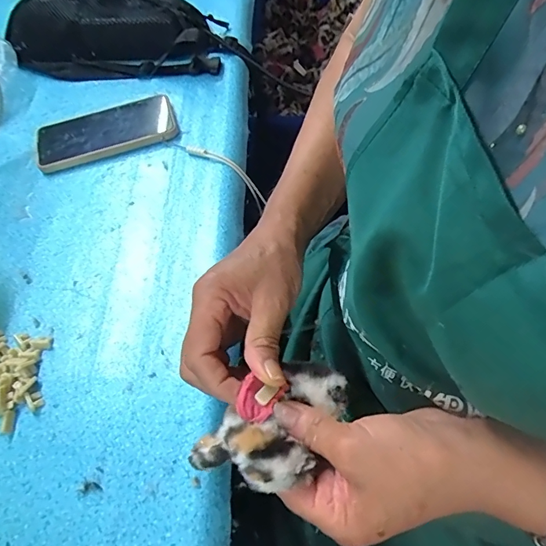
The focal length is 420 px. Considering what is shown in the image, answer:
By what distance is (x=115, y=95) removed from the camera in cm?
54.7

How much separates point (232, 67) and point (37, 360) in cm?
43.5

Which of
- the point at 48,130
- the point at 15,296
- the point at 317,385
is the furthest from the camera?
the point at 48,130

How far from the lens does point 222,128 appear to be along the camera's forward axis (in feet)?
1.643

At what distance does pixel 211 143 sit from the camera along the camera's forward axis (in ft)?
1.605

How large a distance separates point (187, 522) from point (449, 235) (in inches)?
10.17

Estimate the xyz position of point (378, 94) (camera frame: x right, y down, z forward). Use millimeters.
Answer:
(55, -92, 218)

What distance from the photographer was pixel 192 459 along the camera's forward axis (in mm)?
278

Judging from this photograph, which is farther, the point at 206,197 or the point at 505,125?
the point at 206,197

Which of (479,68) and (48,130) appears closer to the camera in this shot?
(479,68)

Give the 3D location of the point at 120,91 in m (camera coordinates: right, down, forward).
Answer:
(-0.200, -0.237, 0.553)

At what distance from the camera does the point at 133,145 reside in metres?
0.496

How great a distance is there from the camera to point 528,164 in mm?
155

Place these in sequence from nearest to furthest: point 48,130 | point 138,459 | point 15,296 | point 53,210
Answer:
point 138,459 < point 15,296 < point 53,210 < point 48,130

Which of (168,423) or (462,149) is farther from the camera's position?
(168,423)

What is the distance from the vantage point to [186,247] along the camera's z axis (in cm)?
41.9

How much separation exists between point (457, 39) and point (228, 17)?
567mm

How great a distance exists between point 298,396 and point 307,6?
1.140m

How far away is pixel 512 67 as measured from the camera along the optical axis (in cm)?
16.0

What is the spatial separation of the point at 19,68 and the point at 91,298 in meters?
0.384

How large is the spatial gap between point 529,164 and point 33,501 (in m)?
0.372

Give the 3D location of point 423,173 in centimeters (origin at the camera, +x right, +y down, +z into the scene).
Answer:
(6.8, -4.4, 18.9)

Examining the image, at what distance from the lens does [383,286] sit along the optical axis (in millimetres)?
228
